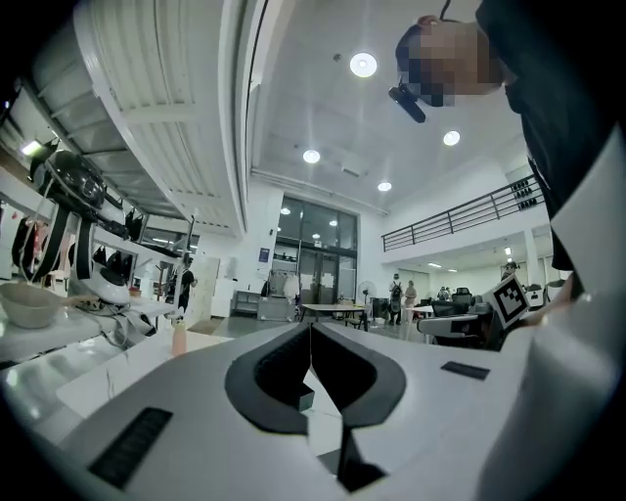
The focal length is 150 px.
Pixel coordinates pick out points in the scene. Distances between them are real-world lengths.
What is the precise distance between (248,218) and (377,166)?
4699 millimetres

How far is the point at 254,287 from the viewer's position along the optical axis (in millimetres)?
4388

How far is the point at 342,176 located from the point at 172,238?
247.59 inches

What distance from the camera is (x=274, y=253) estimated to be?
5031mm

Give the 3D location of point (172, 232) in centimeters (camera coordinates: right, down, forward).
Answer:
(-448.0, -62.0, 380.7)

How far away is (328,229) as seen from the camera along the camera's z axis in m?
6.168

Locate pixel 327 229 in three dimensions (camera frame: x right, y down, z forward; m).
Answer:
(0.757, -0.919, 6.144)

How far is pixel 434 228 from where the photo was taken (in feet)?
13.570

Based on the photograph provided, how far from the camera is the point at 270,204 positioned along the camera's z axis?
5.151 metres

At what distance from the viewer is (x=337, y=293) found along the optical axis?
5679mm

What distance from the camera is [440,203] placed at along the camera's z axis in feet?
12.943

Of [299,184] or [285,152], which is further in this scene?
[299,184]

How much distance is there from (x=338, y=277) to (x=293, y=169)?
450.1 centimetres

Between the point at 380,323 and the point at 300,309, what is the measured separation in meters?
2.757

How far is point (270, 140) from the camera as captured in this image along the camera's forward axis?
3.803m

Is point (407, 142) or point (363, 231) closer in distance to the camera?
point (407, 142)

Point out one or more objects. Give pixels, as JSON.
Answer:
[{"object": "small pinkish bottle", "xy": [180, 337]}]

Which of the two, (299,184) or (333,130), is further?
(299,184)
